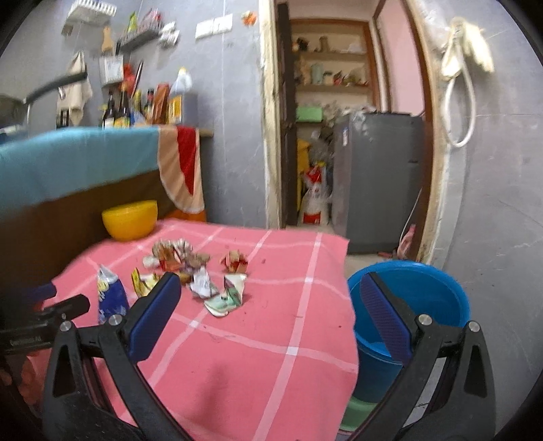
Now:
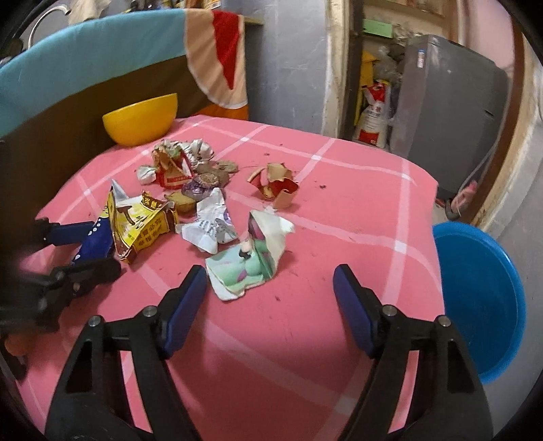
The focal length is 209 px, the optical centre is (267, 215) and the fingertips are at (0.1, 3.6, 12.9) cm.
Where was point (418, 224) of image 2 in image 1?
[323, 267]
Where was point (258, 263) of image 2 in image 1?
[232, 300]
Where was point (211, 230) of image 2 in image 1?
[206, 285]
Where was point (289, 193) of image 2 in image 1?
[244, 265]
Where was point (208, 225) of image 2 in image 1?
[204, 283]
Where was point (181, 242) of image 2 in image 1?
[188, 295]
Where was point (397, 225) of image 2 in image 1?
[307, 270]
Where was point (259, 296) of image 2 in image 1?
[236, 313]
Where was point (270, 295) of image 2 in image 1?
[241, 312]
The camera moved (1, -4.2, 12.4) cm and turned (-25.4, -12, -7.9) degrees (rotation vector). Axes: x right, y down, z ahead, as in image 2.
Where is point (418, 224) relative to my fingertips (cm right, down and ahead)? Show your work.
Same point in image 1: (323, 267)
Lens distortion: too large to triangulate
Estimated depth: about 13.6 cm
Right of the camera: about 12.1 cm
Down from the camera: about 0.7 cm
From the fingertips = (right, down, depth) - fingertips = (12.1, 0.7, 13.6) - (0.1, 3.6, 12.9) = (12.0, -2.9, 0.7) cm
Is that point where the fingertips would close? no
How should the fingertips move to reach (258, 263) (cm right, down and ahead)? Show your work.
Same point in image 1: (232, 300)
Lens distortion: too large to triangulate
Estimated depth: about 12.4 cm
Right of the camera = (x - centre x) * depth / focal length = (258 - 267) * 12.4 / 209 = -0.5 cm
Down from the camera = (y - centre y) * depth / focal length = (263 - 215) * 12.4 / 209 = 2.8 cm
From the fingertips = (right, down, depth) - fingertips = (-0.5, 2.8, 12.4) - (0.1, 3.6, 12.9) = (-0.6, -0.8, -0.5) cm
Is that point where the fingertips would close? yes
